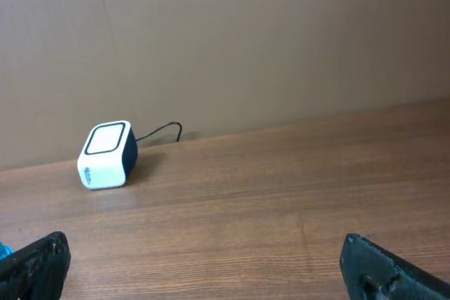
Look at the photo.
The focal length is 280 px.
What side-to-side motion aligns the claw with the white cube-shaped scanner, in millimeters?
left by 178
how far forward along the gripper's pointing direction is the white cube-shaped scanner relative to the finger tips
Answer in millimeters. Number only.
369
